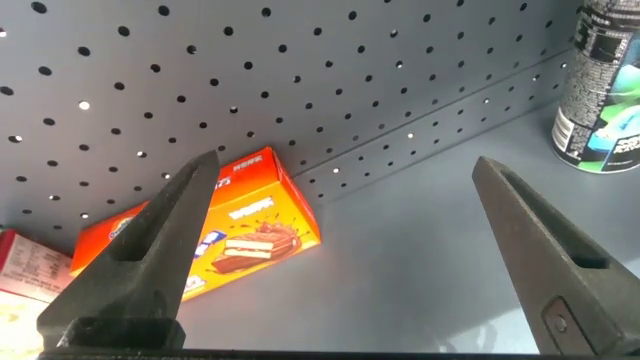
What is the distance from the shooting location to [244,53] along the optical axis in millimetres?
207

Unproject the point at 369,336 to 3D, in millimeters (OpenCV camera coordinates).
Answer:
(36, 117, 250)

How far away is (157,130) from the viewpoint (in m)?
0.226

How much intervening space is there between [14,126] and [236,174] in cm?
13.5

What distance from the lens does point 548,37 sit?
0.874 feet

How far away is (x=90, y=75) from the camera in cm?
18.7

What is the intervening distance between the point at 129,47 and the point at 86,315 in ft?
0.550

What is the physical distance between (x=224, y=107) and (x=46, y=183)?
0.447 feet

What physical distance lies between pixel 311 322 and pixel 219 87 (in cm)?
19.5

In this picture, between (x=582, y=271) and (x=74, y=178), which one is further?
(x=74, y=178)

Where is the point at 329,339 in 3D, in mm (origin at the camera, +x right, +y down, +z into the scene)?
(6, 122, 257)

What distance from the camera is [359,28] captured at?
0.713 ft

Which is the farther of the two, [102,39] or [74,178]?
[74,178]

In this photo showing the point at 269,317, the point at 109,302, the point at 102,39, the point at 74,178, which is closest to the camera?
the point at 109,302

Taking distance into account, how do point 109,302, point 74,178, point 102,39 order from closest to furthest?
1. point 109,302
2. point 102,39
3. point 74,178

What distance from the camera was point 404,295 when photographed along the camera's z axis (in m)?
0.260

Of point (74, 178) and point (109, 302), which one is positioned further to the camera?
point (74, 178)

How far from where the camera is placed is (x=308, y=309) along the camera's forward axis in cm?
27.6

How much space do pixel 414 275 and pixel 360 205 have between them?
8.5cm

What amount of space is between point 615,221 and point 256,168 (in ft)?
0.891

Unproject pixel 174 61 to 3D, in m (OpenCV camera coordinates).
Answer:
(-0.089, -0.074, 0.196)

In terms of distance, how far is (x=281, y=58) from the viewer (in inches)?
8.52

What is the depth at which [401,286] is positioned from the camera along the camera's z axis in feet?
0.871
